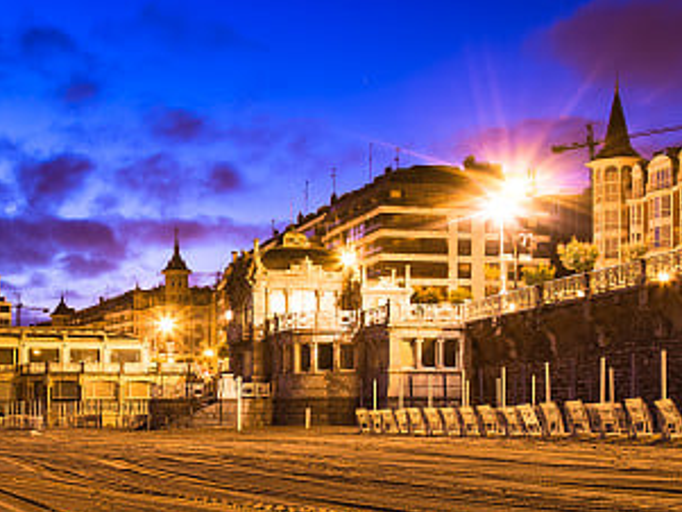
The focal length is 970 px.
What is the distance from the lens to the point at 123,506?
1424 cm

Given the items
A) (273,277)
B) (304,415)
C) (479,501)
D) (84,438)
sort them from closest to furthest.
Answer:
(479,501), (84,438), (304,415), (273,277)

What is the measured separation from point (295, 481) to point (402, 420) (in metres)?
23.5

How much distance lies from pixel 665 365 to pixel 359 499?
24.7 meters

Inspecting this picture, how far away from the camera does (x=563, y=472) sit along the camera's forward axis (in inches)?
737

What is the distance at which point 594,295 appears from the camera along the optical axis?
42.8 metres

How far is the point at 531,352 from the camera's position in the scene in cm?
4691

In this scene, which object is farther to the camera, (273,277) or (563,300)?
(273,277)

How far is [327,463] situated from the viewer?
2276cm

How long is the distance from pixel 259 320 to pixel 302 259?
6.54m

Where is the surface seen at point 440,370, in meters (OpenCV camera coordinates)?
(4.77, 5.79, 50.10)

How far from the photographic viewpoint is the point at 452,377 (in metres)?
50.3

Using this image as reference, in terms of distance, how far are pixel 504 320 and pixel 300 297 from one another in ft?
52.6

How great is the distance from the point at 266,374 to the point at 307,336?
5.97 meters

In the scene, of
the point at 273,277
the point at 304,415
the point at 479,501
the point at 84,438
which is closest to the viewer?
the point at 479,501

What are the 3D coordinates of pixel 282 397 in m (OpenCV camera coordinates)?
(-3.16, 7.53, 51.49)

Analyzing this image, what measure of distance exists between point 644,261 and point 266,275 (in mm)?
25815

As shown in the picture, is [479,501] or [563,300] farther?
[563,300]

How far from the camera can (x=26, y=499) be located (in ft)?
51.0

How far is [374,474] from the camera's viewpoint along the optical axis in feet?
63.5

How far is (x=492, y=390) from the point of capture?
48.7 metres

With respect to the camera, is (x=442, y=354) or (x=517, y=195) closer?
(x=517, y=195)

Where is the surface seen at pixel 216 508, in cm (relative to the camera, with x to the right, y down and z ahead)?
(-178, 364, 1368)
